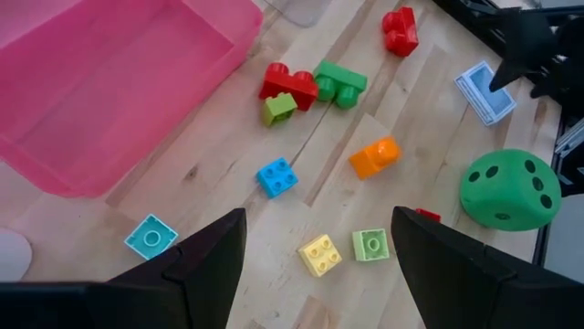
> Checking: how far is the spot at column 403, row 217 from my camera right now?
The camera is 9.7 cm from the spot at column 403, row 217.
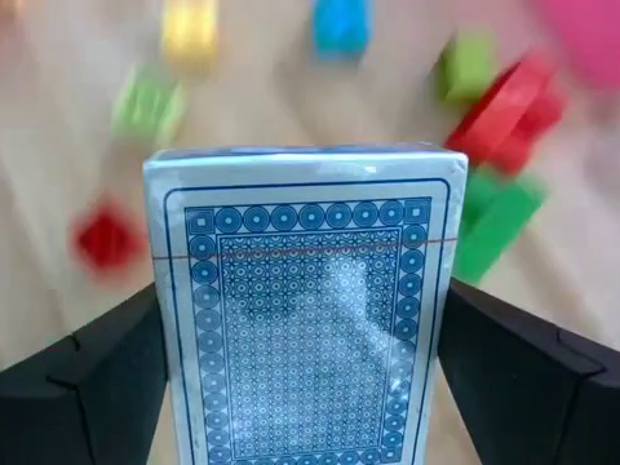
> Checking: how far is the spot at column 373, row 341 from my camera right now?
The camera is 9.9 cm from the spot at column 373, row 341.
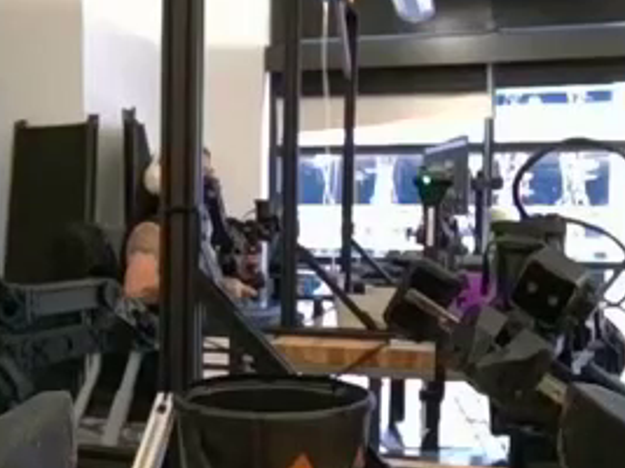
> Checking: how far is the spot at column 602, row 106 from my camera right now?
The camera is 434.9 cm from the spot at column 602, row 106.
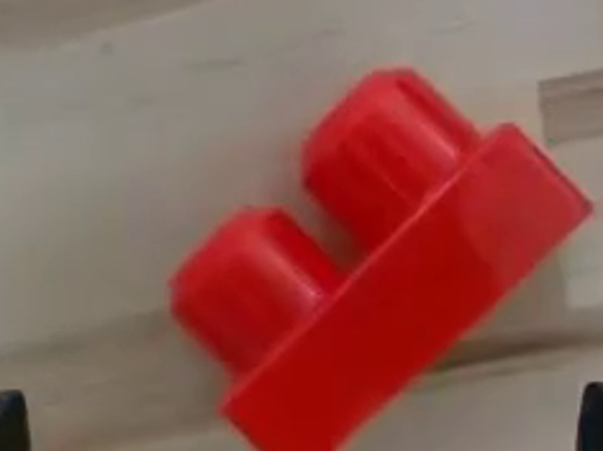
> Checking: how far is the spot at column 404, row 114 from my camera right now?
The camera is 13.5 cm from the spot at column 404, row 114.
